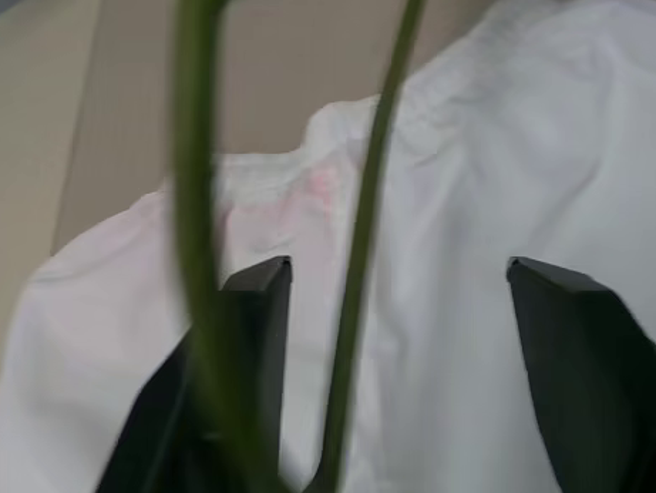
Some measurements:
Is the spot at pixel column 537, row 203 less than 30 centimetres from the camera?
yes
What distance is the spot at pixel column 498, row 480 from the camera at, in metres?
Roughly 0.18 metres from the viewpoint.
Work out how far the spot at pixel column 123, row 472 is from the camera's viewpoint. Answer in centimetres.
Somewhere near 6 centimetres.
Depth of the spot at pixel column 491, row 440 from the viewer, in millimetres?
The spot at pixel column 491, row 440 sits about 183 millimetres away.
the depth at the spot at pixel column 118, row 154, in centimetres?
Roughly 39 centimetres.
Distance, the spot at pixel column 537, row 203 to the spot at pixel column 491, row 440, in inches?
Somewhere around 4 inches.
